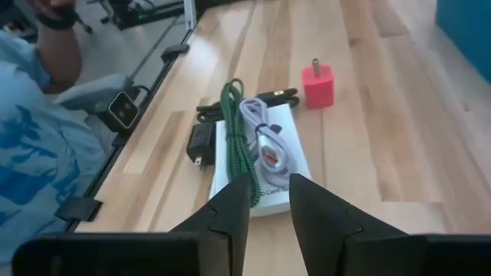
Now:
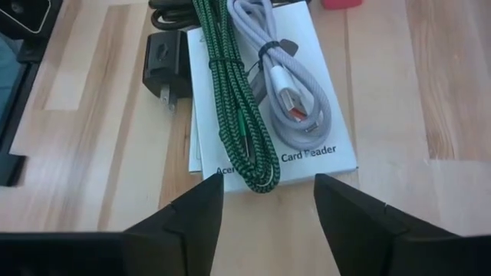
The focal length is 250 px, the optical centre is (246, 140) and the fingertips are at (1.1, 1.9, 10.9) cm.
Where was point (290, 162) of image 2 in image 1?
[272, 194]
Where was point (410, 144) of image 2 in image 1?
[366, 191]
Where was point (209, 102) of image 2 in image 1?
[224, 161]
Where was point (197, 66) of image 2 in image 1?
[220, 141]
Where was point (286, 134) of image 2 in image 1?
[270, 177]
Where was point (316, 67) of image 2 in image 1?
[293, 141]
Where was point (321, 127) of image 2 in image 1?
[290, 171]
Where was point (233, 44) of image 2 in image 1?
[241, 127]
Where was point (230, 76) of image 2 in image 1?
[237, 144]
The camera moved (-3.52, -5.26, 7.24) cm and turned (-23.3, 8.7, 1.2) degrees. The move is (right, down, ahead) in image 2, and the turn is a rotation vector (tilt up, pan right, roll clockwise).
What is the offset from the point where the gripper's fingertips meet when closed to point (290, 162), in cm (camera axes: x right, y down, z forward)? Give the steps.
Same point in image 1: (272, 194)
Lens distortion: small
Corrected for the turn = (272, 194) rotated by (23.3, -8.7, -1.2) degrees = (233, 91)
Shift in y = 91 - 162 = -71 px
Pixels from centre = 91 - 140 = -49 px
Depth = (focal length * move down - pixels from centre * move ahead) / shift = (250 * (-5.26) - (-49) * 7.24) / (-71) = (-1315 - (-354.76)) / (-71) = -960.24 / (-71) = 13.5 cm
Right of the camera = (x - centre x) * depth / focal length = (290 - 246) * 13.5 / 250 = 2.4 cm
Down from the camera = (y - centre y) * depth / focal length = (162 - 140) * 13.5 / 250 = 1.2 cm
From the fingertips = (right, down, depth) - fingertips = (2.4, 1.2, 13.5) - (1.1, 1.9, 10.9) = (1.3, -0.7, 2.6) cm
Between the fingers? no
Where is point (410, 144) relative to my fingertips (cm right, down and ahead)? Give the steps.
Same point in image 1: (366, 191)
Lens distortion: small
Corrected for the turn = (366, 191) rotated by (23.3, -8.7, -1.2) degrees = (322, 86)
Shift in x = 322 - 410 = -88 px
Pixels from centre = 322 - 246 = 76 px
Depth = (focal length * move right - pixels from centre * move ahead) / shift = (250 * (-3.52) - 76 * 7.24) / (-88) = (-880 - 550.24) / (-88) = -1430.24 / (-88) = 16.3 cm
Right of the camera = (x - centre x) * depth / focal length = (410 - 246) * 16.3 / 250 = 10.7 cm
Down from the camera = (y - centre y) * depth / focal length = (144 - 140) * 16.3 / 250 = 0.3 cm
From the fingertips = (right, down, depth) - fingertips = (10.7, 0.3, 16.3) - (1.1, 1.9, 10.9) = (9.6, -1.6, 5.4) cm
Between the fingers? no
